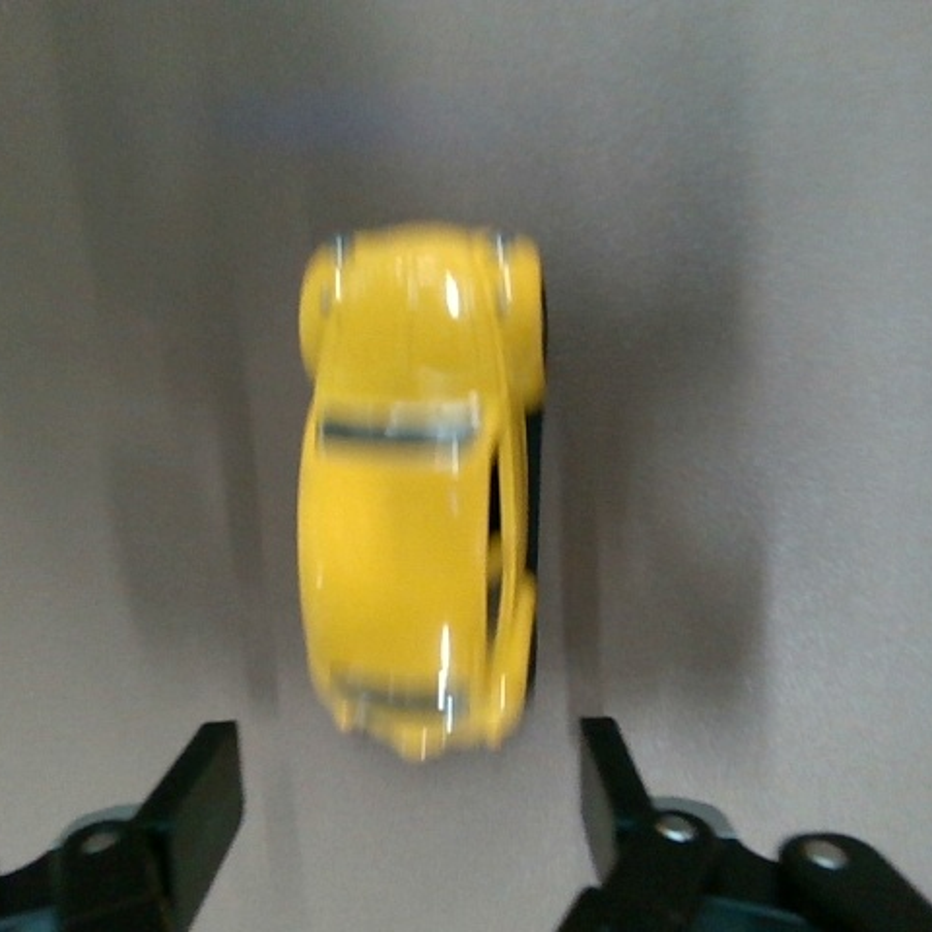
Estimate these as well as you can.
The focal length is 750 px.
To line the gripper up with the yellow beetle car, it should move 0.4 centimetres right and 8.8 centimetres up.
